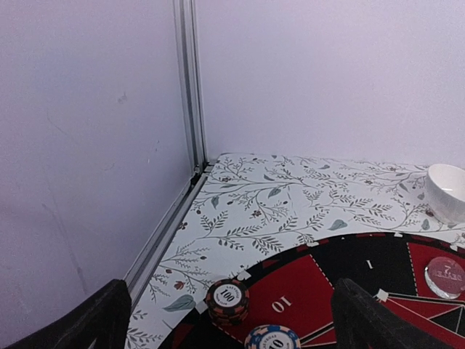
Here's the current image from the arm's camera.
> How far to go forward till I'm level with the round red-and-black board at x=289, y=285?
approximately 0.102 metres
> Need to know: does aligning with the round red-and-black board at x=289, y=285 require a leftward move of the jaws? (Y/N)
N
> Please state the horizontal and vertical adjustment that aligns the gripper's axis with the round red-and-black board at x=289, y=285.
right: 0.061 metres / down: 0.124 metres
